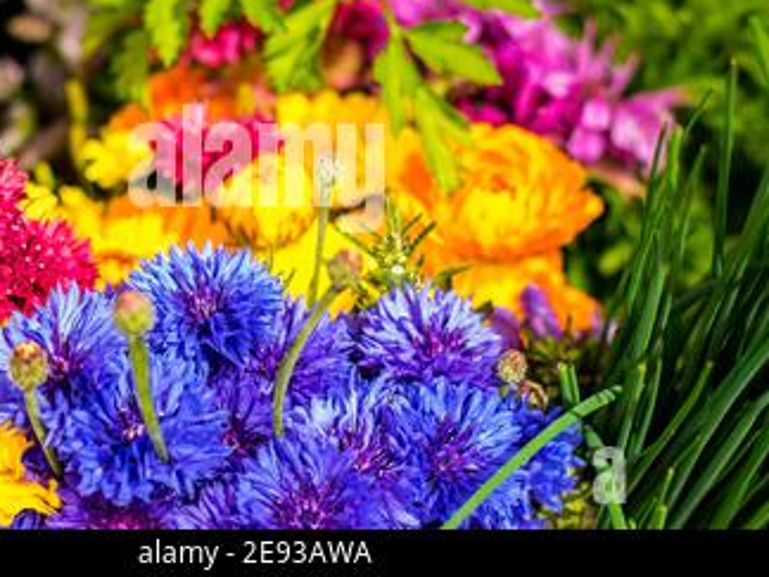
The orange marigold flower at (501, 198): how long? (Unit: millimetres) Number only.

57

